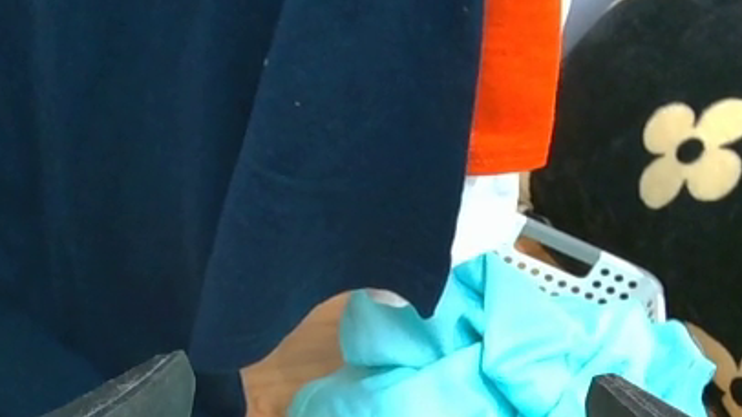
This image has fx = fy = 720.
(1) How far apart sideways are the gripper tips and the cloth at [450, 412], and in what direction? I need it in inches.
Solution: Just about 1.4in to the right.
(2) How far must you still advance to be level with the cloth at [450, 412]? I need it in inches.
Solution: Something like 6.2in.
